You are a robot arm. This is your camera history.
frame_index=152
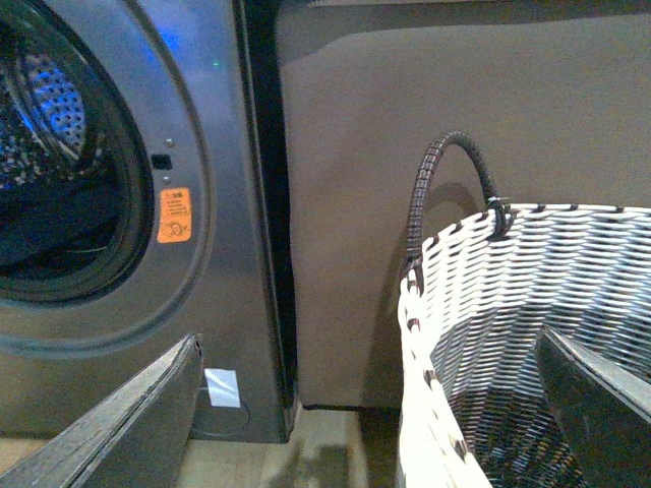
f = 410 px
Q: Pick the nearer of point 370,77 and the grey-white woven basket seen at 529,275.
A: Point 370,77
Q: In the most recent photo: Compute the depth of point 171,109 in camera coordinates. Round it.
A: Around 15 inches
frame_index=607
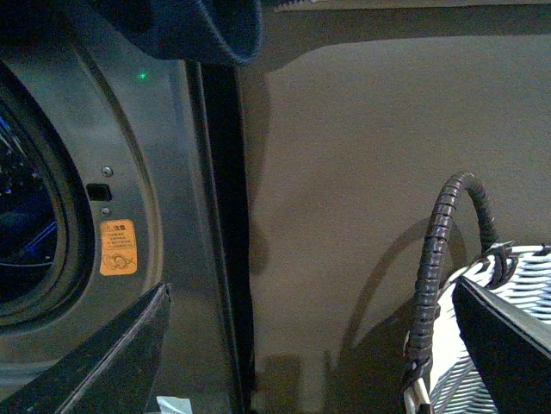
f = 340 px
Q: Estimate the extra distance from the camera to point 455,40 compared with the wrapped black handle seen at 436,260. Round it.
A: Around 2 inches
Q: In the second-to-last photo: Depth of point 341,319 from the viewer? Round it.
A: Around 20 inches
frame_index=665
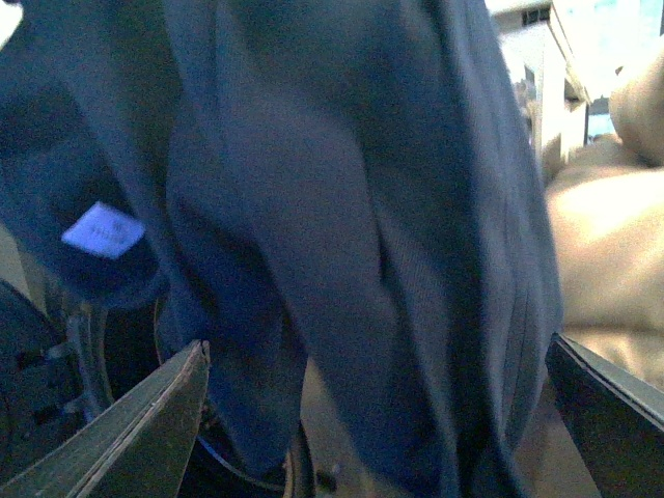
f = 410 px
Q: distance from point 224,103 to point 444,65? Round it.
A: Around 2 inches
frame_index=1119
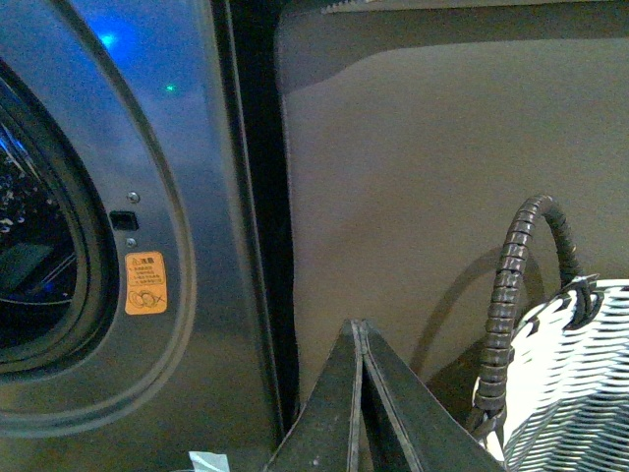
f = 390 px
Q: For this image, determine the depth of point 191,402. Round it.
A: Around 14 inches
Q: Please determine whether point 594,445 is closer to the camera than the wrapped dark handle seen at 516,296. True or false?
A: False
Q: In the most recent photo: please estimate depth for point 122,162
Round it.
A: Around 10 inches
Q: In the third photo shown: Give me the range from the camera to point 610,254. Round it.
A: Around 8 inches
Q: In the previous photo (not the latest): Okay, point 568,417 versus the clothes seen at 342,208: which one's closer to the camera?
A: Point 568,417
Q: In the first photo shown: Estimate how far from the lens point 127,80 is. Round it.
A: Around 15 inches
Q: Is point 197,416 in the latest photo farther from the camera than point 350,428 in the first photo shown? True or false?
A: False
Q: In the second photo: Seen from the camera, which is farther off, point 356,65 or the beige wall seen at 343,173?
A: The beige wall seen at 343,173
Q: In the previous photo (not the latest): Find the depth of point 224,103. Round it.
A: Around 4 inches
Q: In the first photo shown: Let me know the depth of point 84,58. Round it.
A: Around 15 inches
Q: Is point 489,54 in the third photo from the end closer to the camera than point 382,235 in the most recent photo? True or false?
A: True
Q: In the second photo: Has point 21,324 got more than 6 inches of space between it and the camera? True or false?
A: True
